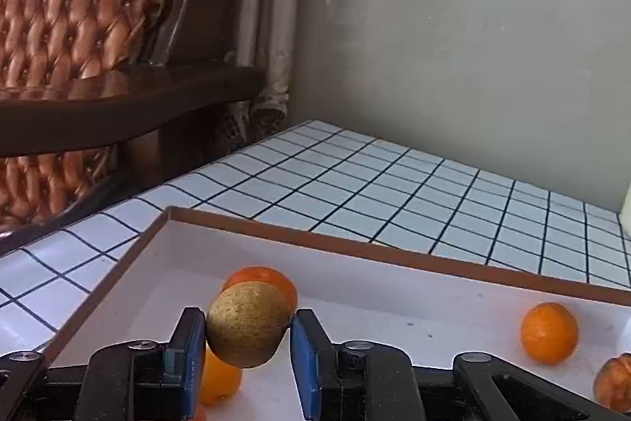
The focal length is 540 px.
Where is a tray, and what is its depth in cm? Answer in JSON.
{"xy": [421, 304], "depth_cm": 32.5}
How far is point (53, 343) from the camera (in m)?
0.22
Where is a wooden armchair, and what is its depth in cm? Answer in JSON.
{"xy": [17, 46], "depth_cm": 72.9}
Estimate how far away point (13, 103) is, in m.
0.39
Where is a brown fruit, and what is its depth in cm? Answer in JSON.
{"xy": [624, 379], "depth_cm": 23.9}
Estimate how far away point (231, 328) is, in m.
0.14
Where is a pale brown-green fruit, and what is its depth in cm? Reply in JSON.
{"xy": [247, 320], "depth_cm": 13.8}
